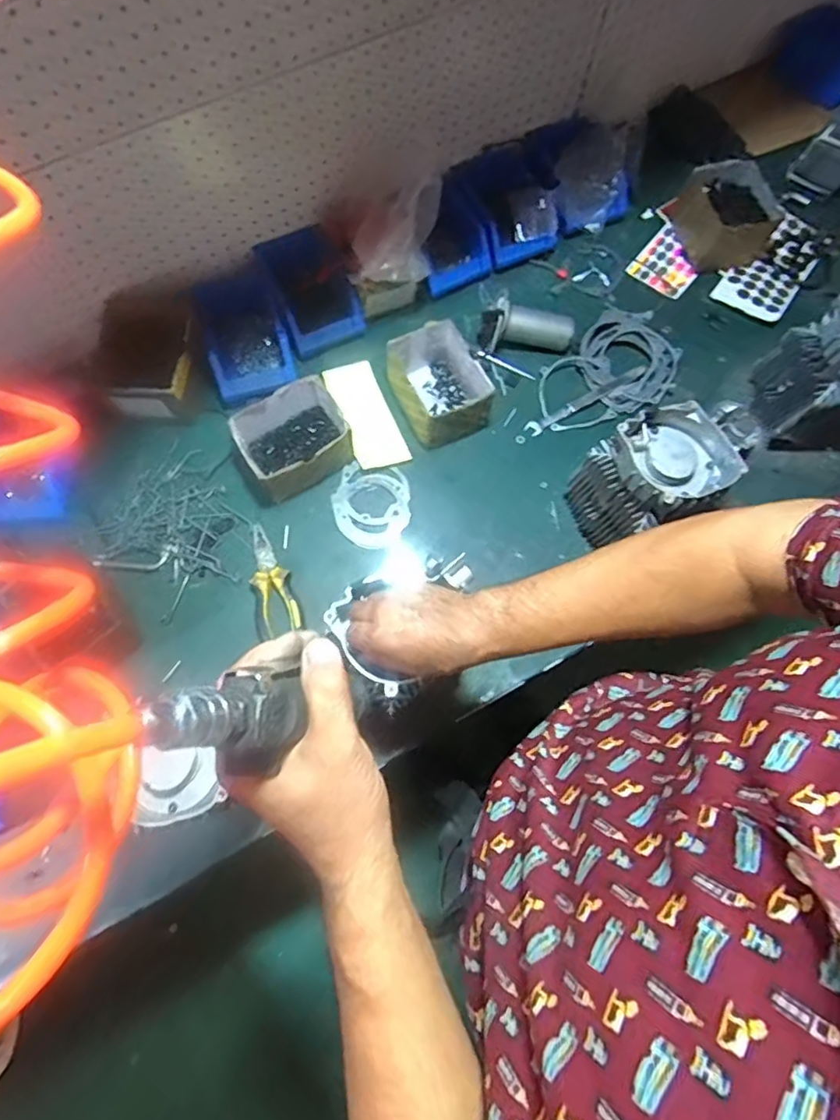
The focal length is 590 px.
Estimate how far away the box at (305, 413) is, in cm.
84.9
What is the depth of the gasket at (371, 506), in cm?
86.1
